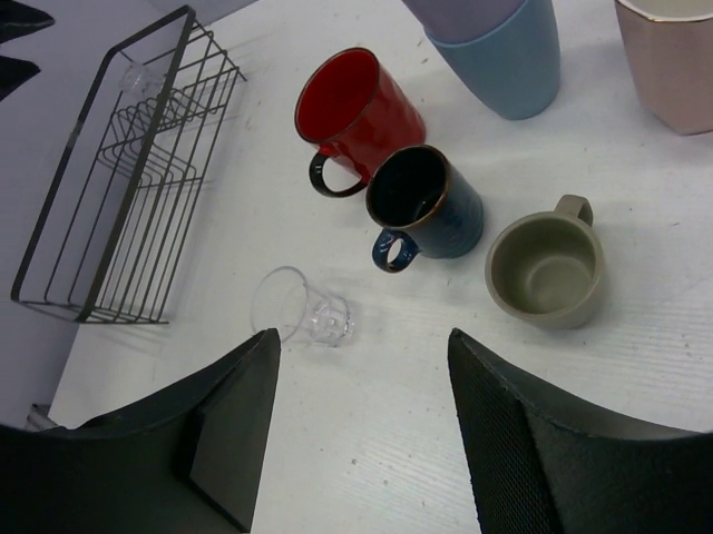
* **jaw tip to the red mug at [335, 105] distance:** 303 mm
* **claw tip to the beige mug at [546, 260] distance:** 190 mm
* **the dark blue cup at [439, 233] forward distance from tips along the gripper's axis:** 125 mm
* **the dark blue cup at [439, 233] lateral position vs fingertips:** 50 mm right
